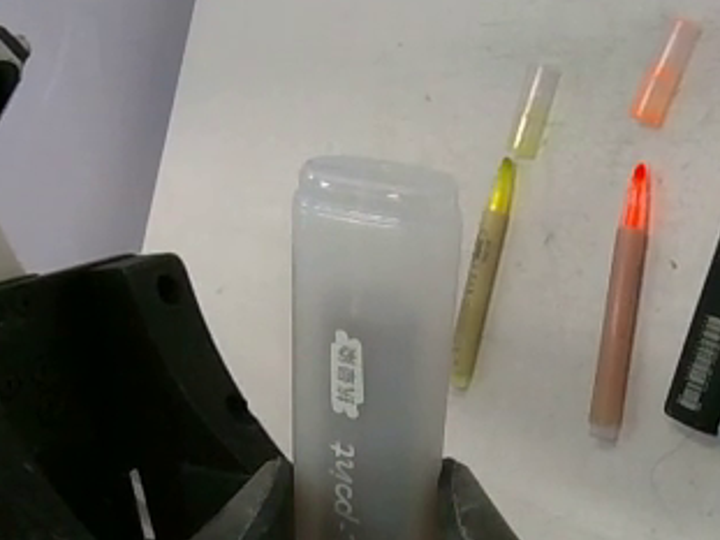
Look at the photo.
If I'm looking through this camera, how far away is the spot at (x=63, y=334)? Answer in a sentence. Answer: I'd say 7.8 in.
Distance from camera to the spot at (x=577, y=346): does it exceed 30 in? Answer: No
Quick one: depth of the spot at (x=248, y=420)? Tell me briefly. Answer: 8.3 in or so.
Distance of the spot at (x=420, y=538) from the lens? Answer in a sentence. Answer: I'd say 5.3 in.
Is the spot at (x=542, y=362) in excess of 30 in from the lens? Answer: No
